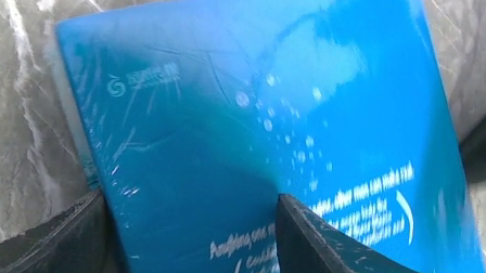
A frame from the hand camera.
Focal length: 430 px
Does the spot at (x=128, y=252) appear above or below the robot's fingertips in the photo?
Below.

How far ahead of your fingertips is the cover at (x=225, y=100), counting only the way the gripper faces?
0.026 metres forward.

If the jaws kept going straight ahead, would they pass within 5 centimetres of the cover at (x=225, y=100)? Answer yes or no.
yes

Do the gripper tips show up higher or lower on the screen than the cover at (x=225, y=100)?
Lower.

